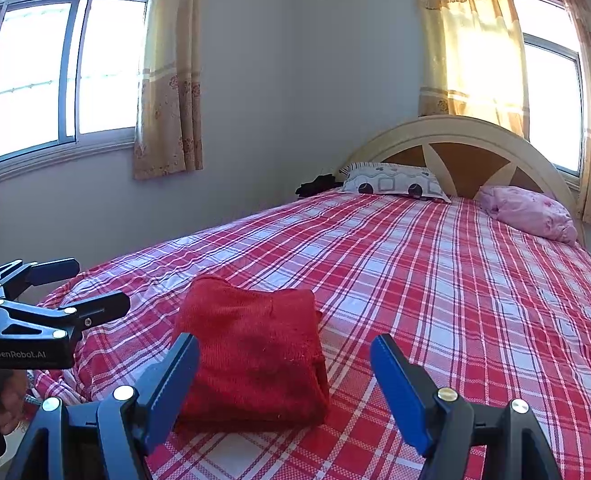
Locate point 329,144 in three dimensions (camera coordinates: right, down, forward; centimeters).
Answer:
(27.3, -76.0, 210.4)

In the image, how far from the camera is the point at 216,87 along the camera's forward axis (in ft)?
5.144

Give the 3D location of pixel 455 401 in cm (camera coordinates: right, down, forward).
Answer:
(5.2, 4.9, 6.5)

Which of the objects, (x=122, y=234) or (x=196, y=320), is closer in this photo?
(x=196, y=320)

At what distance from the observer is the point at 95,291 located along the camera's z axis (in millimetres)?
458

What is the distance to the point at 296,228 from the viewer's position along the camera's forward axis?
84.0 cm

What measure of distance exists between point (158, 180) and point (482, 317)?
156.9 centimetres

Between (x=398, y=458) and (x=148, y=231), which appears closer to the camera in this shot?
(x=398, y=458)

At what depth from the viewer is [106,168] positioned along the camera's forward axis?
1.142 meters

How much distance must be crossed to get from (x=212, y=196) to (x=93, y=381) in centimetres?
158.6

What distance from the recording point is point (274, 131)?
213.7 cm

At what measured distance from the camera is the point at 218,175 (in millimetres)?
1758

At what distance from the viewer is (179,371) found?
92mm

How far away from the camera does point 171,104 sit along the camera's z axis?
1213mm

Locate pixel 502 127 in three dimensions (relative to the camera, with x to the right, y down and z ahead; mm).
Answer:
(1324, -750, 1295)

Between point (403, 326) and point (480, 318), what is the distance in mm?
175

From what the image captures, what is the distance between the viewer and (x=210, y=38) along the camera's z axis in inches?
55.57

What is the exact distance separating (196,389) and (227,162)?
5.731ft

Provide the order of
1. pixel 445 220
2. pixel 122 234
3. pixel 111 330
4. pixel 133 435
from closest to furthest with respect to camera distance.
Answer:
pixel 133 435, pixel 111 330, pixel 445 220, pixel 122 234

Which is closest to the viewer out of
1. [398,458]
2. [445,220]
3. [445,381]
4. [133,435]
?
[133,435]

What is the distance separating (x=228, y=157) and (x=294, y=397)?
177.3 centimetres

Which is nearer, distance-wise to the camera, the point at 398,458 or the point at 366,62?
the point at 398,458

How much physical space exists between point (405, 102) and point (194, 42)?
143.7 centimetres
